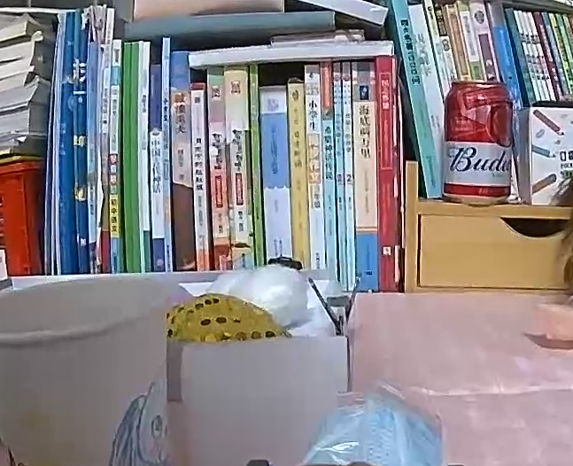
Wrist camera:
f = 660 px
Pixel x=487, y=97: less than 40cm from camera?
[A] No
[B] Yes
[A]
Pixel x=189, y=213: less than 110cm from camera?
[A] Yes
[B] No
[A]
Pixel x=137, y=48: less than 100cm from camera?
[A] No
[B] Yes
[B]
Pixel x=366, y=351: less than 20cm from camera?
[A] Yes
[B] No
[B]
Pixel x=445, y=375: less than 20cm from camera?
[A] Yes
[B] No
[B]
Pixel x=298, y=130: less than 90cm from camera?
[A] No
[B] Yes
[B]
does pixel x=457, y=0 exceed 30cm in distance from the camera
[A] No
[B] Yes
[B]
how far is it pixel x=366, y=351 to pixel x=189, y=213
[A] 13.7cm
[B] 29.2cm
[B]
